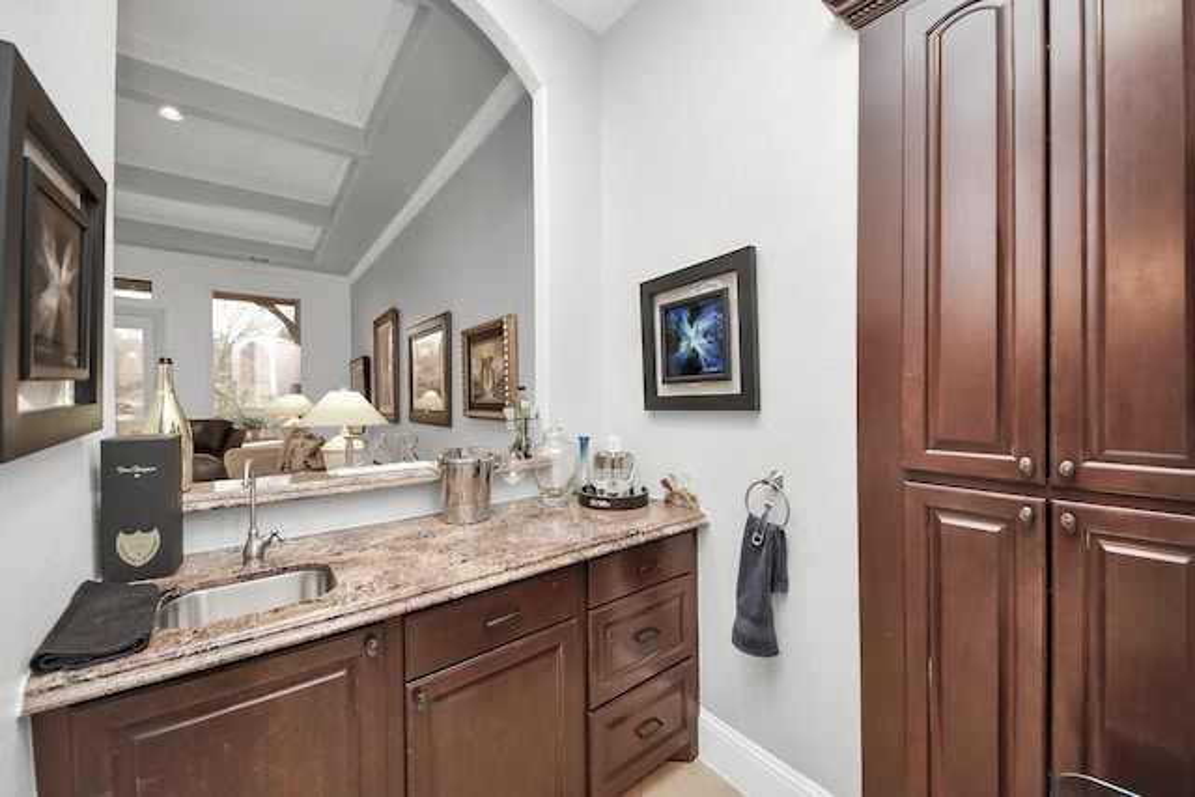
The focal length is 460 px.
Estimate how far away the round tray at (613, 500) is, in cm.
179.7
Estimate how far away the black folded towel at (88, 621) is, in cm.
84.5
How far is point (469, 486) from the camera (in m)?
1.571
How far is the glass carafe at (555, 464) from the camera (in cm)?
185.5
